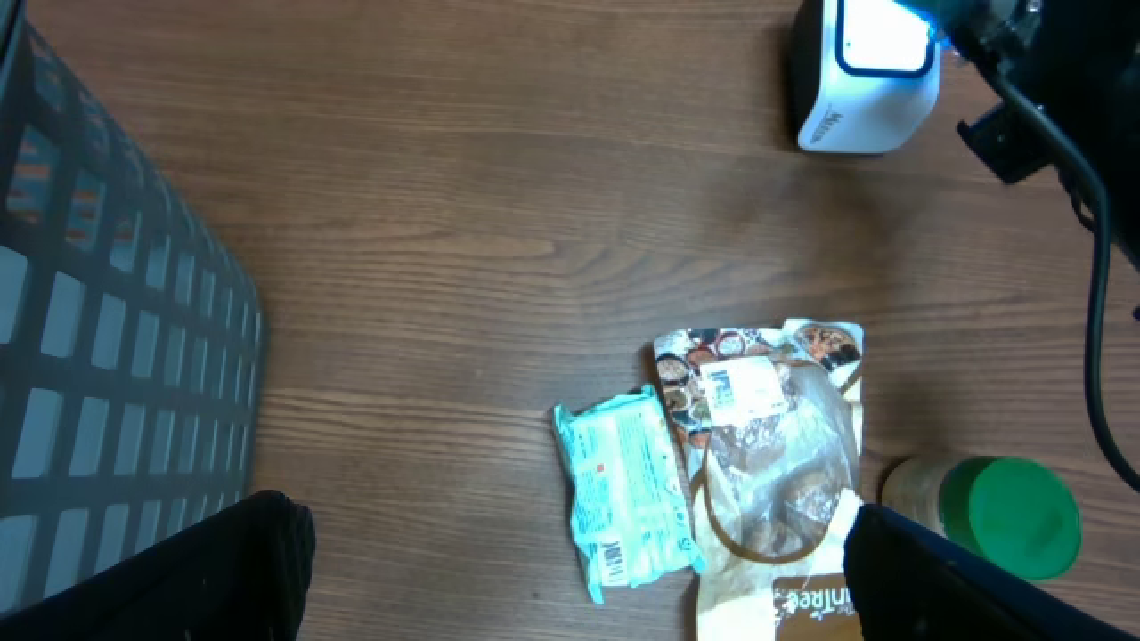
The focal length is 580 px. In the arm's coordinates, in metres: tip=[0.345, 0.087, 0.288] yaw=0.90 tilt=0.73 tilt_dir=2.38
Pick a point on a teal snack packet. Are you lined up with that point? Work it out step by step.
Teal snack packet: pixel (631, 531)
Going straight down, the gripper lands at: (531, 493)
Error right in the image ≈ 0.062 m
Error up in the image ≈ -0.021 m
Image right, in the arm's axes = (cos(yaw), sin(yaw)) = (cos(0.90), sin(0.90)) = (0.622, 0.783)
Image up, in the arm's axes = (-sin(yaw), cos(yaw)) = (-0.783, 0.622)
Move = error right × image right + error up × image up = 0.062 × (0.622, 0.783) + (-0.021) × (-0.783, 0.622) = (0.055, 0.035) m
New position = tip + move = (0.345, 0.087) + (0.055, 0.035) = (0.400, 0.122) m
Length of the move = √(0.055² + 0.035²) = 0.065 m
Lined up (within 0.02 m)? 0.065 ≥ 0.02, so no
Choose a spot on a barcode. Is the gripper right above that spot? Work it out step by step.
Barcode: pixel (722, 397)
Going straight down, the gripper lands at: (531, 493)
Error right in the image ≈ 0.119 m
Error up in the image ≈ 0.061 m
Image right, in the arm's axes = (cos(yaw), sin(yaw)) = (cos(0.90), sin(0.90)) = (0.622, 0.783)
Image up, in the arm's axes = (-sin(yaw), cos(yaw)) = (-0.783, 0.622)
Move = error right × image right + error up × image up = 0.119 × (0.622, 0.783) + 0.061 × (-0.783, 0.622) = (0.026, 0.131) m
New position = tip + move = (0.345, 0.087) + (0.026, 0.131) = (0.371, 0.218) m
Length of the move = √(0.026² + 0.131²) = 0.134 m
Lined up (within 0.02 m)? 0.134 ≥ 0.02, so no
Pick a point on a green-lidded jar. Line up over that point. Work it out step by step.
Green-lidded jar: pixel (994, 501)
Going straight down, the gripper lands at: (531, 493)
Error right in the image ≈ 0.255 m
Error up in the image ≈ -0.001 m
Image right, in the arm's axes = (cos(yaw), sin(yaw)) = (cos(0.90), sin(0.90)) = (0.622, 0.783)
Image up, in the arm's axes = (-sin(yaw), cos(yaw)) = (-0.783, 0.622)
Move = error right × image right + error up × image up = 0.255 × (0.622, 0.783) + (-0.001) × (-0.783, 0.622) = (0.159, 0.199) m
New position = tip + move = (0.345, 0.087) + (0.159, 0.199) = (0.504, 0.286) m
Length of the move = √(0.159² + 0.199²) = 0.255 m
Lined up to begin with (within 0.02 m)? 0.255 ≥ 0.02, so no
